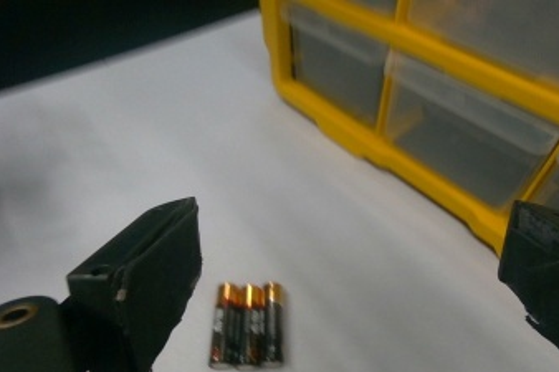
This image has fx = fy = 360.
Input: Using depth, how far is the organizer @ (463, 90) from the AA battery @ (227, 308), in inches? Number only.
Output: 7.7
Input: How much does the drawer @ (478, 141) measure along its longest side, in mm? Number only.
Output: 109
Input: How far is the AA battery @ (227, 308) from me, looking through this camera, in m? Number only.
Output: 0.221
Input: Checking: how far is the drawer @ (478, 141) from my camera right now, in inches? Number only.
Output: 9.1
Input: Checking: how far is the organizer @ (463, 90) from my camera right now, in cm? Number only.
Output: 21.7
